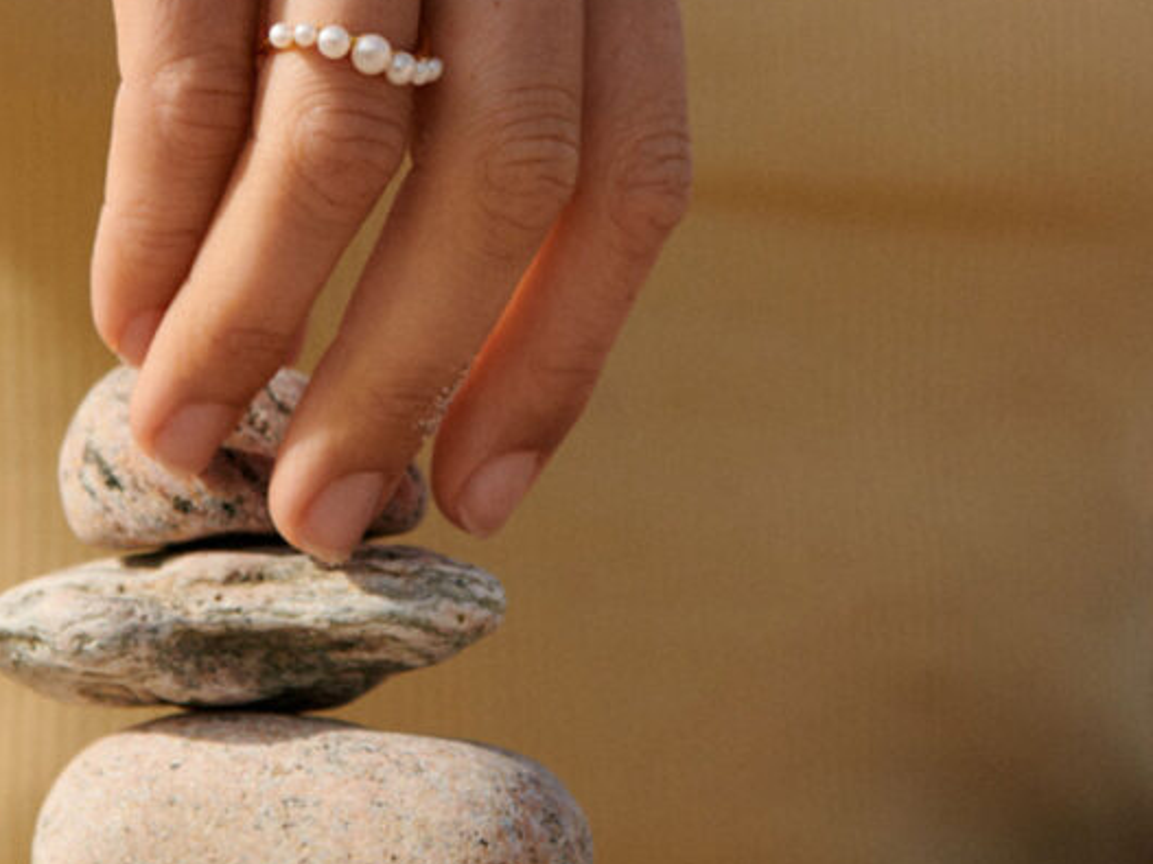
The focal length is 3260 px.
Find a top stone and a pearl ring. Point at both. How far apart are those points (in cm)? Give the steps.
Top stone: pixel (178, 504), depth ~ 40.7 cm
Pearl ring: pixel (355, 49), depth ~ 35.9 cm
Difference in the image plane ~ 6.0 cm
Depth difference = 40.7 - 35.9 = 4.8 cm
Distance = sqrt(difference in the image plane**2 + depth difference**2) = sqrt(6.0**2 + 4.8**2) = 7.7 cm
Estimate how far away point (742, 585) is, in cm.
51.7
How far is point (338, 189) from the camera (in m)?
0.364
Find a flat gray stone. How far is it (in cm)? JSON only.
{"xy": [237, 624], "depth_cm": 39.5}
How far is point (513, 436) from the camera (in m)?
0.393
